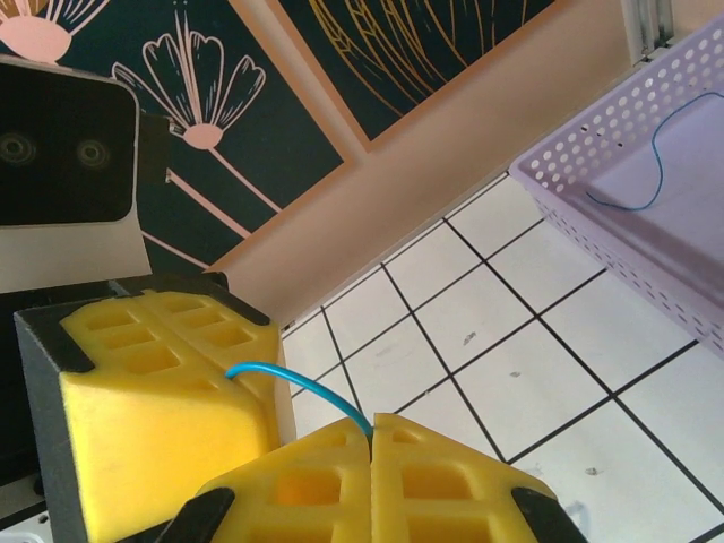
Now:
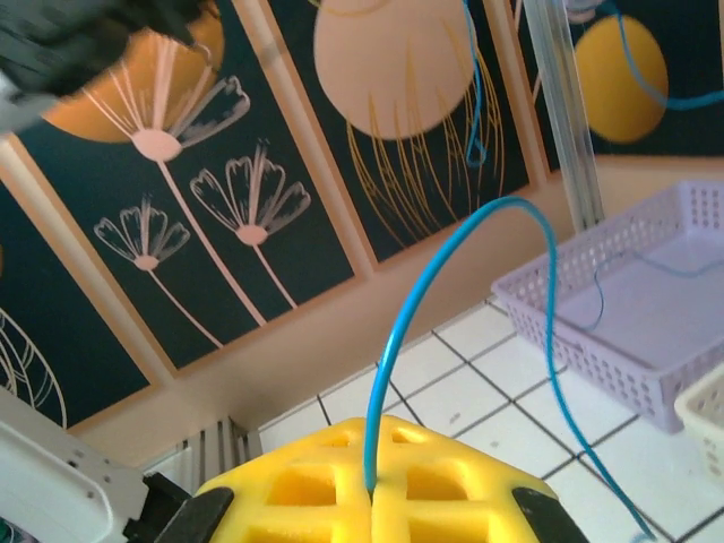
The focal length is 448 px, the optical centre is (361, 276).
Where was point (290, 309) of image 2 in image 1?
[274, 214]
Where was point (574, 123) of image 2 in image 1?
out of view
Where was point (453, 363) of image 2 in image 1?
[467, 263]
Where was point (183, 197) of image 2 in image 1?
hidden
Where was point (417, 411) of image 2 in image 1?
[428, 329]
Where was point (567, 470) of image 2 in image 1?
[600, 411]
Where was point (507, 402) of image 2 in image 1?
[531, 317]
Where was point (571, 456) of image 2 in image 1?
[607, 394]
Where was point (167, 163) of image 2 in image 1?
[62, 62]
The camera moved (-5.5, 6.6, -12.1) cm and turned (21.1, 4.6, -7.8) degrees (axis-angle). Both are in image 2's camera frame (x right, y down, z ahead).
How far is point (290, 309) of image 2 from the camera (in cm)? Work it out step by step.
In image 1: (274, 214)
Lens distortion: small
Without the rotation = (274, 214) rotated by (-21.1, -4.6, 7.8) degrees = (232, 367)
Shift in x = 232 - 290 = -58 px
Pixels from centre = 232 - 361 = -129 px
Depth = (focal length × move right - pixels from centre × move ahead) / shift = (448 × (-5.5) - (-129) × (-12.1)) / (-58) = (-2464 - 1560.9) / (-58) = -4024.9 / (-58) = 69.4 cm
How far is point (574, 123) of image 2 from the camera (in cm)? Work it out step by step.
In image 1: out of view, so can't triangulate
Depth by eye ≈ 74.7 cm
